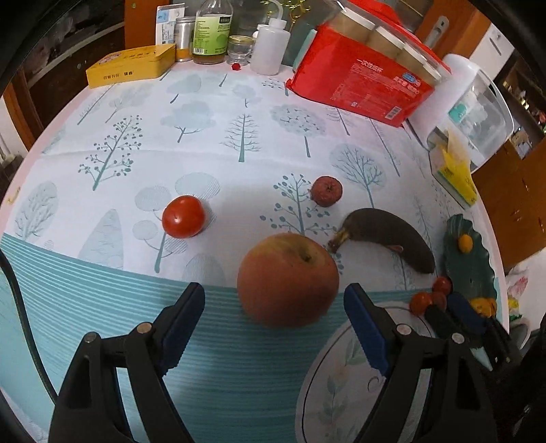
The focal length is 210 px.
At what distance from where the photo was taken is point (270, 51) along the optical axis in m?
0.288

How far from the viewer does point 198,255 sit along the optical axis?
0.163 m

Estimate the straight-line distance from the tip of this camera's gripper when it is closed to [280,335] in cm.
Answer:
5.3

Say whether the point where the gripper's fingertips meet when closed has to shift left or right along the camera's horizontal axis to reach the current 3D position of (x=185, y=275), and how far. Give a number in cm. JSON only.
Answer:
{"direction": "left", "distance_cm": 6.8}

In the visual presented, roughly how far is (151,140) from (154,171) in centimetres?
5.3

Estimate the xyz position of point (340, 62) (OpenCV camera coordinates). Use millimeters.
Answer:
(105, -259, 232)

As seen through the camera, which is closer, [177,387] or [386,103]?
[177,387]

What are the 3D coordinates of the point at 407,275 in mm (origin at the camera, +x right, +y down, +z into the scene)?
(161, 52, 208)

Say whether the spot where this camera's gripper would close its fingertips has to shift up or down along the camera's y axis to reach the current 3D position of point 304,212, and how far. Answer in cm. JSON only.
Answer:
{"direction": "up", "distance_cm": 5.4}

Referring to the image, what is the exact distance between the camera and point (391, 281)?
198mm

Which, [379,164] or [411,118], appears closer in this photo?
[379,164]

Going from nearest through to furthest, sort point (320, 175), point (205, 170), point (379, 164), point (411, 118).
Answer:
1. point (205, 170)
2. point (320, 175)
3. point (379, 164)
4. point (411, 118)

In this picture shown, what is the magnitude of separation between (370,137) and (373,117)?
0.285 ft

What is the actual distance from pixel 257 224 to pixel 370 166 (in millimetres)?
200

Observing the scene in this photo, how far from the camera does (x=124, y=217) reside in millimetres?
158

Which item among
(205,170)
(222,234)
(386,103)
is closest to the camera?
(222,234)

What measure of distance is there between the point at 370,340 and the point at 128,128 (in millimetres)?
319

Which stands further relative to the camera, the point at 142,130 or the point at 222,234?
the point at 142,130

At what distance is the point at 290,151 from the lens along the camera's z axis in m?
0.241

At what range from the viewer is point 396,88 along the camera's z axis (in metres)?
0.268

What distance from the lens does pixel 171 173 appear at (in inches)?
7.44

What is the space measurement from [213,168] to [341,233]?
5.66 inches

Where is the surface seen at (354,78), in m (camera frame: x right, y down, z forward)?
(0.137, -0.253, 0.259)

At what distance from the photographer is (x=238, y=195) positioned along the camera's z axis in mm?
197

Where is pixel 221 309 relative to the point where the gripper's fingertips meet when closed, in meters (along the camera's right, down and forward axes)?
(-0.038, 0.026, 0.019)

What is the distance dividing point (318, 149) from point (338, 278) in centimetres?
18.6

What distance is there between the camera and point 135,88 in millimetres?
243
